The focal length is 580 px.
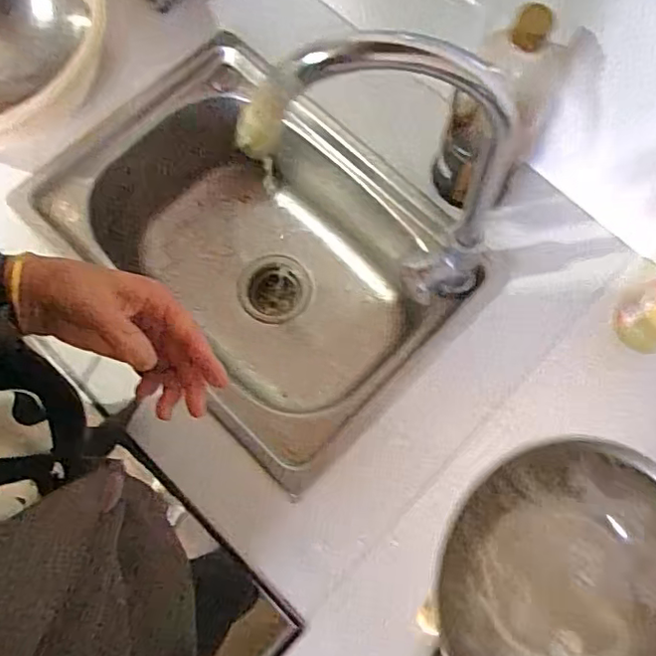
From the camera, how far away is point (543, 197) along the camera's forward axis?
0.74 meters

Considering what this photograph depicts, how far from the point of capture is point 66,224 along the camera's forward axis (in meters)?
0.76

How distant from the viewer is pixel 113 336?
41.1 centimetres

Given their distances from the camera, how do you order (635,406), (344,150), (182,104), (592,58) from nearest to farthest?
(592,58) → (635,406) → (344,150) → (182,104)

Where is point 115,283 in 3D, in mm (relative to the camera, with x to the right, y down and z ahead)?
(-156, -33, 433)

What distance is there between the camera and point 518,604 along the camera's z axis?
0.43 meters

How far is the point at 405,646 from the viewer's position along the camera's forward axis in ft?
1.93

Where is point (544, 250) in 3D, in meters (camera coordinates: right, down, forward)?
(0.268, -0.095, 0.708)

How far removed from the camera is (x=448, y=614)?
1.393 feet

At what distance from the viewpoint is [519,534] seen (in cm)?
44.8

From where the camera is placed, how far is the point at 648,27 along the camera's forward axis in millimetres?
510

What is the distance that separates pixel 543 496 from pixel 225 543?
340mm

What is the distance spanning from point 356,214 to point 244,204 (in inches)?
8.24

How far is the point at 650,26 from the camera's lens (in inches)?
20.04

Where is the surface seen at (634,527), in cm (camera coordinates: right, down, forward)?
(24.4, 15.8, 45.1)

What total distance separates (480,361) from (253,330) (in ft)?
1.18

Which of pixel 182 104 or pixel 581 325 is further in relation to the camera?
pixel 182 104

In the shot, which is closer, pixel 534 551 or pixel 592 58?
pixel 534 551

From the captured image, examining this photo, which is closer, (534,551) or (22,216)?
(534,551)

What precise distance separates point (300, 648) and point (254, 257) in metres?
0.55

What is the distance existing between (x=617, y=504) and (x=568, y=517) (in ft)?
0.13

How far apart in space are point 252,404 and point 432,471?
22.0cm

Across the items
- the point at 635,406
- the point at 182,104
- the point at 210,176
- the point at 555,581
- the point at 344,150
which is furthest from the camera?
the point at 210,176
